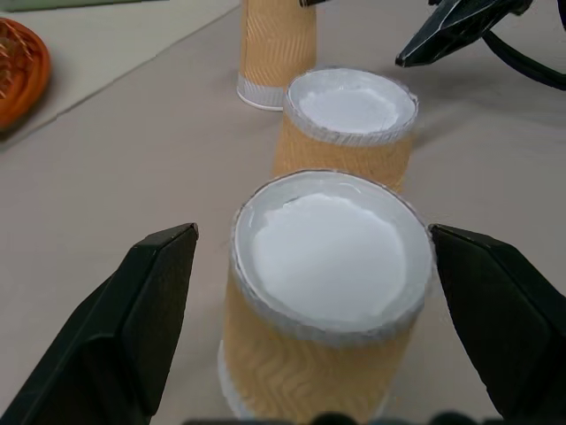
From the camera's point of view, is point <253, 271> more than 4 centimeters away? Answer yes or no. yes
Find the real distance, not the image one, between point <253, 271> and point <142, 125>. Report lengths in cm. Digits only. 22.0
For this image, determine the depth of point <26, 351>. Report lengths in cm. Digits only. 14.3
Estimate the camera's range to point <142, 125>. Report lengths in cm. Digits only. 25.9
How far is point <34, 112> away from point <168, 109>? Report lengths in cm. Digits only. 10.0
